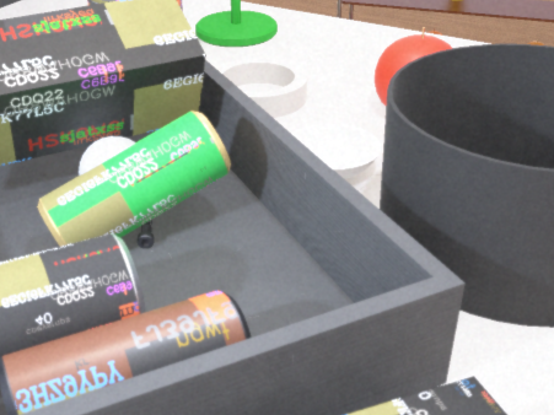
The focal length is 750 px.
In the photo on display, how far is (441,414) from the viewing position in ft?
1.17

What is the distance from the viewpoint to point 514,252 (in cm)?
45.7

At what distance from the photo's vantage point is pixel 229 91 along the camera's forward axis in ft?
2.01

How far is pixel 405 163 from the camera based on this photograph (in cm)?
48.6

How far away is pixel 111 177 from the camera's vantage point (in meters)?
0.51

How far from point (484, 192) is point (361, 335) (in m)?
0.12

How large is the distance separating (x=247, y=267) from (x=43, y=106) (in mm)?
186

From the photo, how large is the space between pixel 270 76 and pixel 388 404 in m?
0.51

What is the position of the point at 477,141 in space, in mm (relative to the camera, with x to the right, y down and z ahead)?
(165, -54, 628)

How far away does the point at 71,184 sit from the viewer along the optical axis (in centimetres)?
51.4

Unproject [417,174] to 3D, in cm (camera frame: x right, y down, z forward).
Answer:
(8.8, -2.0, 47.8)

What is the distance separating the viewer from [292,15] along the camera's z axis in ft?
3.29

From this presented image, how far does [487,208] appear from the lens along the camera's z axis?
1.474ft

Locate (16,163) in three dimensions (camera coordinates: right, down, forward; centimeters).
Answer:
(-23.3, -3.9, 65.7)

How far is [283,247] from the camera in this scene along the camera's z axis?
1.810 feet
